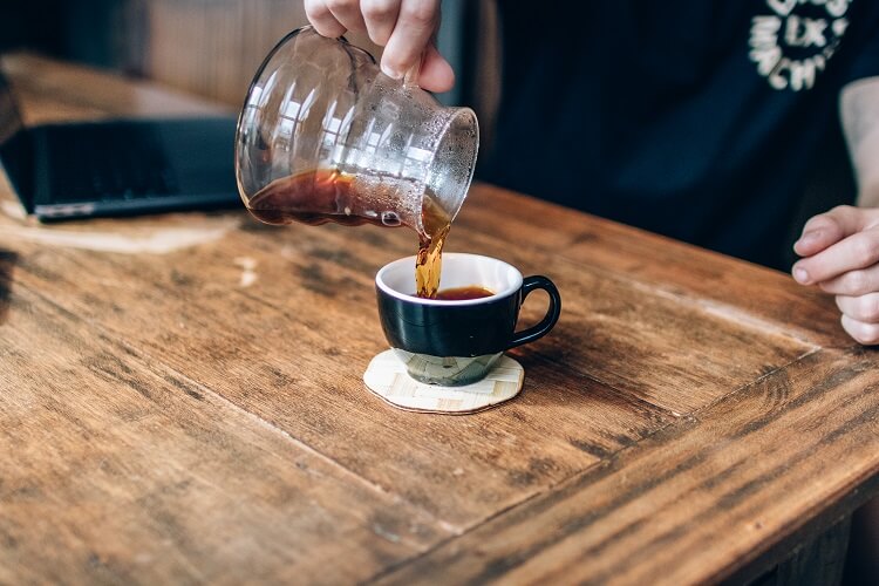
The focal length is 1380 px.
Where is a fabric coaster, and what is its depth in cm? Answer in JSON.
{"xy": [438, 396], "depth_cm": 86.5}
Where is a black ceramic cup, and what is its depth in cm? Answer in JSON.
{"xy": [460, 322], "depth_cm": 84.5}
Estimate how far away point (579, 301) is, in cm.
102.8
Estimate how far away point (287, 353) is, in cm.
92.7
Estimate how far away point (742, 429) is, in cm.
83.4
